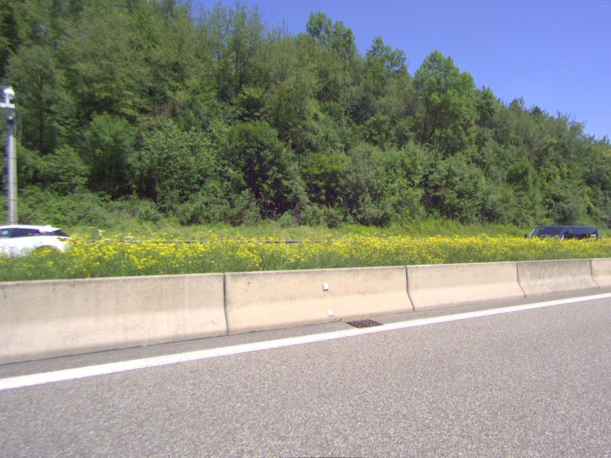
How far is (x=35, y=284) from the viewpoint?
4.57 m

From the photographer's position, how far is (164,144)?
31978 mm

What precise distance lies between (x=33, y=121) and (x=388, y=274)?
115ft

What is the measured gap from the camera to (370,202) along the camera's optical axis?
38.5m

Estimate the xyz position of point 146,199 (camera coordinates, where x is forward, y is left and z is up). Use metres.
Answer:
(30.45, 12.49, 2.21)

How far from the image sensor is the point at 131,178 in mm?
32575

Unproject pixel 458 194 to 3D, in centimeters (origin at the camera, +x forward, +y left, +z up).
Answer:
(4209, -1748, 377)

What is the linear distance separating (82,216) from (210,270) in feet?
86.0

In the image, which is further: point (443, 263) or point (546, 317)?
point (443, 263)

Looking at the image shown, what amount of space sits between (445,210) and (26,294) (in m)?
51.6

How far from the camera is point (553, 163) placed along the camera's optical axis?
7512cm

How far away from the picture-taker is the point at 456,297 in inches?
298

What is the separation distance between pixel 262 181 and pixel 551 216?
49.6 metres

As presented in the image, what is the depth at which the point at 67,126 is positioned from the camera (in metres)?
35.6

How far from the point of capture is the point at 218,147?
33.8m

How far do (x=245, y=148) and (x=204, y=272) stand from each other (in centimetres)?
2949

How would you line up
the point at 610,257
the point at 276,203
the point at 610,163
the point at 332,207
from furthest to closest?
the point at 610,163, the point at 276,203, the point at 332,207, the point at 610,257

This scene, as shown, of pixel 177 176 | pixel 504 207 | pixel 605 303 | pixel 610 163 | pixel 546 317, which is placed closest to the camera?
pixel 546 317

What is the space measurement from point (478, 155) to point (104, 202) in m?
56.7

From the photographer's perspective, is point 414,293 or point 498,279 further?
point 498,279

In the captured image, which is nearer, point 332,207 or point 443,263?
point 443,263

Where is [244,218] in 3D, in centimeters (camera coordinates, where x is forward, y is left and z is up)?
(3519, 564, 90)

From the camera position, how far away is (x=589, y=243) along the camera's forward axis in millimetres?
10905
